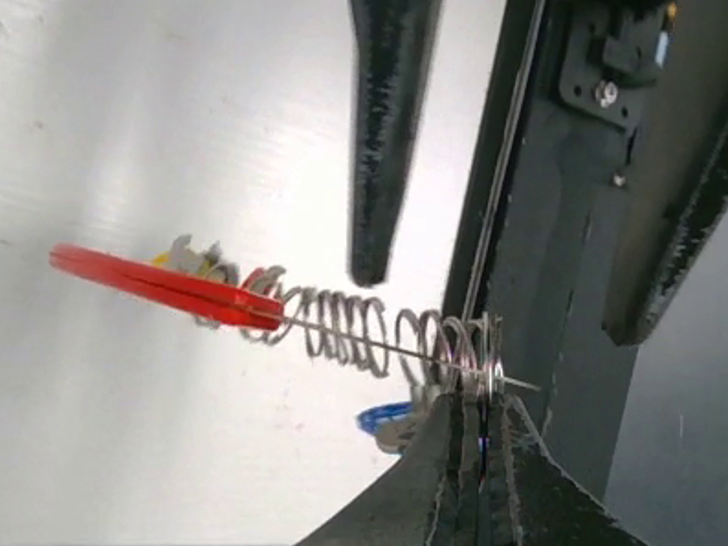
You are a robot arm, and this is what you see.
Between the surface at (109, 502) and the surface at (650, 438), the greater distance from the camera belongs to the surface at (650, 438).
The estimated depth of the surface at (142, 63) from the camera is 38.5 cm.
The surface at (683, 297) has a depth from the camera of 53.6 cm.
